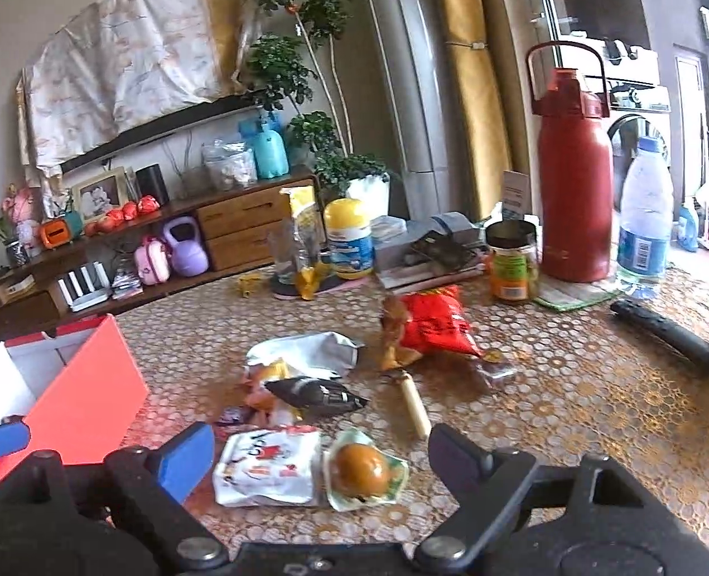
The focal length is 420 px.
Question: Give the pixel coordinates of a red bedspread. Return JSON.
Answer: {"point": null}

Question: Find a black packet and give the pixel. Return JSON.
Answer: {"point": [318, 393]}

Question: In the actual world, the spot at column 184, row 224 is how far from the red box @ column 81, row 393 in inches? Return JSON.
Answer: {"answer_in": 57.1}

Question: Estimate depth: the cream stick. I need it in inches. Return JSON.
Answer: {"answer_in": 12.4}

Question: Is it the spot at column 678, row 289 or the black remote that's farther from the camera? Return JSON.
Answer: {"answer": "spot at column 678, row 289"}

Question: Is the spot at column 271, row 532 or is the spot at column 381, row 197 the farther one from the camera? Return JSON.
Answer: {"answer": "spot at column 381, row 197"}

